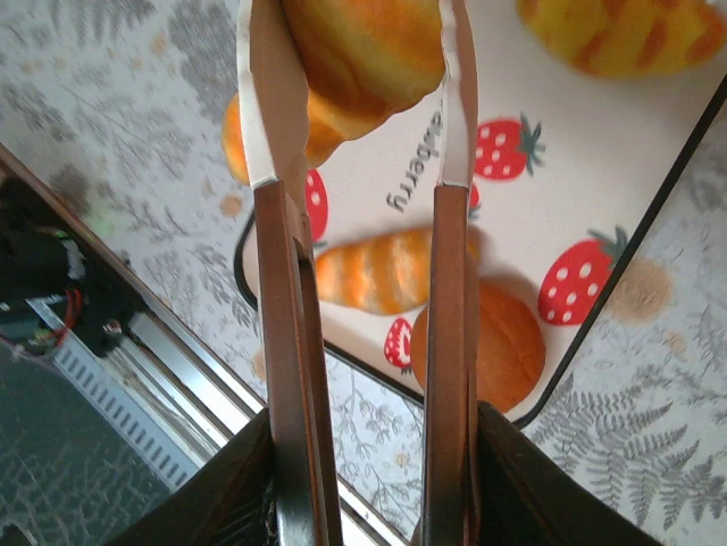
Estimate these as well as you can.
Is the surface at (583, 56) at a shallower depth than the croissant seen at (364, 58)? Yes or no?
no
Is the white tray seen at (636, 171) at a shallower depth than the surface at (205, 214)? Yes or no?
yes
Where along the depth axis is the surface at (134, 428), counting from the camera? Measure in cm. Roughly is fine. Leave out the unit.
41
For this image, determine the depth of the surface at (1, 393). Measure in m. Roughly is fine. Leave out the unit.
0.45
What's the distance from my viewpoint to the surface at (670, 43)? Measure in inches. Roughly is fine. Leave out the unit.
11
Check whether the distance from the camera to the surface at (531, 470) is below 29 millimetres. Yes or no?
no
